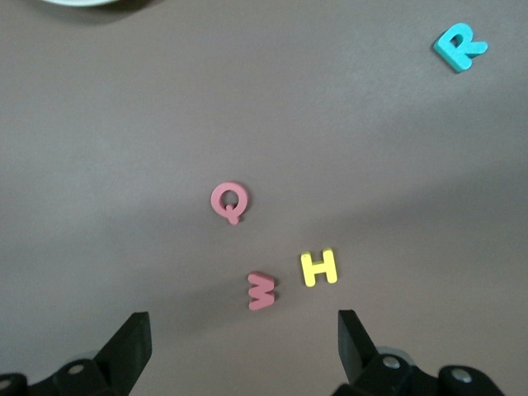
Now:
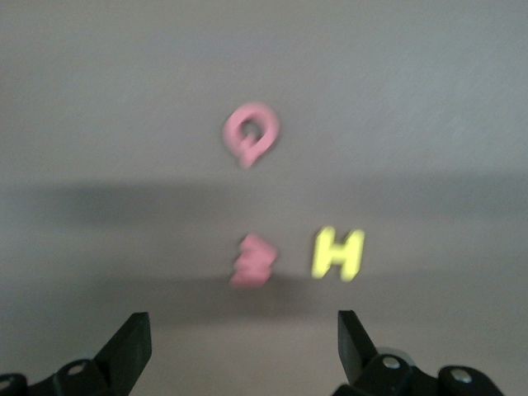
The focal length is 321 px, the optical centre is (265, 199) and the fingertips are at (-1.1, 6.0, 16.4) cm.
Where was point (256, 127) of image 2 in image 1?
[233, 195]
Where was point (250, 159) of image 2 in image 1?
[235, 218]
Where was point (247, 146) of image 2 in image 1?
[230, 210]
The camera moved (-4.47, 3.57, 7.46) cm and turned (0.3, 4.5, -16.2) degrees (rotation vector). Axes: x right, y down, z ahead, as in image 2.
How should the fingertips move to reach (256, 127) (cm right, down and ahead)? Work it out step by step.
Same point in image 1: (233, 195)
Lens distortion: small
With the camera's turn undone = (233, 195) rotated by (-0.3, -4.5, 16.2) degrees = (210, 184)
Disparity in y = 184 - 127 = 57 px
Pixels from centre = 184 - 199 = -15 px
Depth = (focal length * move down - pixels from centre * move ahead) / disparity = (321 * 3.57 - (-15) * 7.46) / 57 = (1145.97 - (-111.9)) / 57 = 1257.87 / 57 = 22.1 cm
Right of the camera = (x - centre x) * depth / focal length = (256 - 265) * 22.1 / 321 = -0.6 cm
Down from the camera = (y - centre y) * depth / focal length = (127 - 199) * 22.1 / 321 = -5.0 cm
From the fingertips = (right, down, depth) - fingertips = (-0.6, -5.0, 22.1) - (-1.1, 6.0, 16.4) = (0.5, -11.0, 5.7) cm
Between the fingers? no
